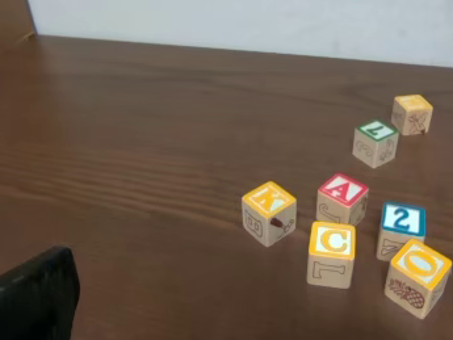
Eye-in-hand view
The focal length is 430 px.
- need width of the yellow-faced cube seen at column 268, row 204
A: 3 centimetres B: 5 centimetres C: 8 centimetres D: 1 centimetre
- B
